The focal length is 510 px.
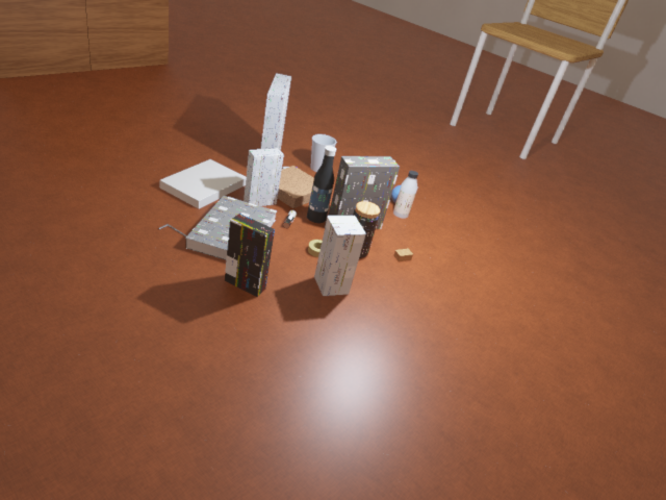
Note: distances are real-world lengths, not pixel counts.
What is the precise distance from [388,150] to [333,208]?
67.6 centimetres

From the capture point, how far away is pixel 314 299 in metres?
1.24

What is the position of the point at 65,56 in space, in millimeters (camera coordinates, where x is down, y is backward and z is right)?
(-771, -2027, -1070)

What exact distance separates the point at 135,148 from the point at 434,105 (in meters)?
1.59

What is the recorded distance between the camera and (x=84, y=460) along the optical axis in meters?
0.82

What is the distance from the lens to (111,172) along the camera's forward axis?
60.13 inches

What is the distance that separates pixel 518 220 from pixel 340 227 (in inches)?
34.90

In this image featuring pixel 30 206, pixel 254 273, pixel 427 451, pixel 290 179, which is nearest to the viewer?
pixel 427 451

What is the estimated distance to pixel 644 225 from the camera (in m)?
1.96

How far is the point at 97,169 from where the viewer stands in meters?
1.53

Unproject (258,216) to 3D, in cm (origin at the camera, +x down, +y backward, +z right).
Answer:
(-9.5, -143.0, -21.0)

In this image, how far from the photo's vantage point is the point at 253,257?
115.0cm

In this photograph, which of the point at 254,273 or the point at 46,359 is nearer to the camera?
the point at 46,359

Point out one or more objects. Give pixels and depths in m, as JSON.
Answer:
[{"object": "box", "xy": [363, 184], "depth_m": 1.434}, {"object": "bottle", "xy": [322, 188], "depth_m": 1.451}]

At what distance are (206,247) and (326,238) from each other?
0.31 metres

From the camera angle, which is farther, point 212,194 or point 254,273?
point 212,194

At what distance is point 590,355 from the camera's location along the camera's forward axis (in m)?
1.27

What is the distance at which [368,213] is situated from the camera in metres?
1.33
